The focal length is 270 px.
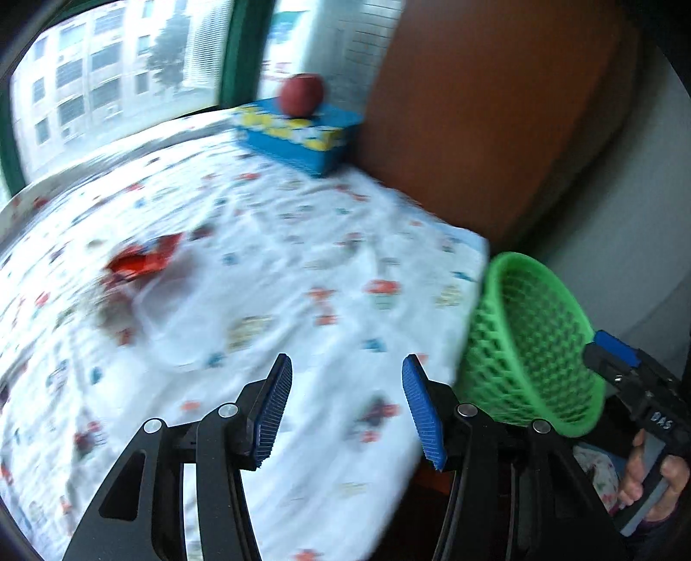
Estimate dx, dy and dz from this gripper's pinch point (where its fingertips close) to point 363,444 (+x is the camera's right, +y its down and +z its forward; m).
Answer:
(0.015, 0.089, 0.063)

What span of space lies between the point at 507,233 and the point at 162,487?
47.3 cm

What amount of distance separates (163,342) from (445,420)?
0.243m

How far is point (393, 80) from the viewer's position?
0.303m

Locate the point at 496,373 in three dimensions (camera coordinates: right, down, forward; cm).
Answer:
(16.5, 8.7, 24.8)

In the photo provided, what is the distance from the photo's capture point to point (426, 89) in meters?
0.289

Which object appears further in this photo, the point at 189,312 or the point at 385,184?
the point at 385,184

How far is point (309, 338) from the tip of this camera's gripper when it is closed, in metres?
0.119

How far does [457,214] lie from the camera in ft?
1.301

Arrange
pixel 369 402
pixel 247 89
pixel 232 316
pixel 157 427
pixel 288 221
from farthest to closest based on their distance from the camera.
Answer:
pixel 247 89
pixel 288 221
pixel 232 316
pixel 369 402
pixel 157 427

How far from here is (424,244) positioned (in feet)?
1.182

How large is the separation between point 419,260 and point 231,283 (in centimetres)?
23.2

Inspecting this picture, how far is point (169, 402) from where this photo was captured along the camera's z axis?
176 millimetres

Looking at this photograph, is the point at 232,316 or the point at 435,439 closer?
the point at 435,439

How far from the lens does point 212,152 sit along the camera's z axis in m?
0.413

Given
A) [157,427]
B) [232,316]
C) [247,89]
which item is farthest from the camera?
[247,89]

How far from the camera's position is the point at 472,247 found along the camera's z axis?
374 mm

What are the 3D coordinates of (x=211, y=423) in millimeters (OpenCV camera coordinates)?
(-40, 39, 66)

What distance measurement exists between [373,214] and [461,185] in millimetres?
150

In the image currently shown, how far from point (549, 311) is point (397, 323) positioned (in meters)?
0.313

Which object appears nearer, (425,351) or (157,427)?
(157,427)

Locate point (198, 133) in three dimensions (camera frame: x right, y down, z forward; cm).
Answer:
(-32.5, -35.6, 44.7)

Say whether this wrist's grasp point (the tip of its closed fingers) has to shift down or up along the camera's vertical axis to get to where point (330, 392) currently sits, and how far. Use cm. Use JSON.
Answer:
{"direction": "down", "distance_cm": 5.0}

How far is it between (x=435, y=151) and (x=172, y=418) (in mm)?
466

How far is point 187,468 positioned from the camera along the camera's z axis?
0.149 metres

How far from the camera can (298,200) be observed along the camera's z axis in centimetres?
36.8

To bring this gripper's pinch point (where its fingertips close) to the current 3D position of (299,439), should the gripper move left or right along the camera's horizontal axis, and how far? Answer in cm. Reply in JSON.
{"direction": "left", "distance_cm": 3.6}
